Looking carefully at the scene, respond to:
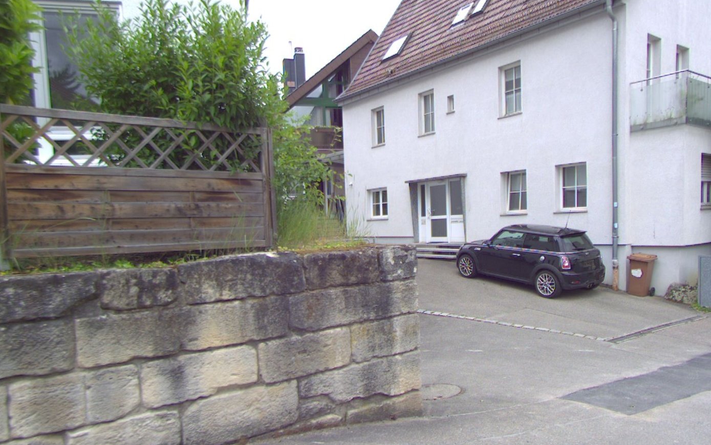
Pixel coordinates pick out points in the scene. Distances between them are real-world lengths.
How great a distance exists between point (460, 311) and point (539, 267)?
2.78 metres

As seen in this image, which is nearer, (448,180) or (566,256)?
(566,256)

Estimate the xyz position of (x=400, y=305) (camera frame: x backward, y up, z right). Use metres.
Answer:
(-4.06, -0.65, 0.36)

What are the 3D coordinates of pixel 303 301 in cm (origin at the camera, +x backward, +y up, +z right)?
(-353, -54, -37)

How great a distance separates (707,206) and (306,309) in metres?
12.4

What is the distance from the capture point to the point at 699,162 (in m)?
12.5

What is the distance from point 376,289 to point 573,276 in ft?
28.3

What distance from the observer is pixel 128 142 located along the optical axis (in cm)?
377

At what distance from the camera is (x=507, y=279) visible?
41.1 ft

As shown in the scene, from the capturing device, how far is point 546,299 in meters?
10.7

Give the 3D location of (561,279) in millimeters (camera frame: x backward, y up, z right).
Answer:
(-11159, -1210, 4522)

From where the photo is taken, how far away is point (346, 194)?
20877 mm

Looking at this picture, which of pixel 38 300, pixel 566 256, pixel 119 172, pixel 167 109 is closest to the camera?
pixel 38 300

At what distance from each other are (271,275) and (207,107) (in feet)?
4.34

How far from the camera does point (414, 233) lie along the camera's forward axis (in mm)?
17818

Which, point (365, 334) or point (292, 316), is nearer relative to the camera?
point (292, 316)

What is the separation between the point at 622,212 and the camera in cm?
1206

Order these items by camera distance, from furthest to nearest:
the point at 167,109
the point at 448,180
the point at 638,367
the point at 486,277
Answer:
1. the point at 448,180
2. the point at 486,277
3. the point at 638,367
4. the point at 167,109

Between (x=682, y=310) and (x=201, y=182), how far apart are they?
1011 cm

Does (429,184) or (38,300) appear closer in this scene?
(38,300)

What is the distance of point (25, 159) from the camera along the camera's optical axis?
9.91 ft

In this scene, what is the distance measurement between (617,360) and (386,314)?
4.35m

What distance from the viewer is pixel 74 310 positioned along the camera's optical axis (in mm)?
2727
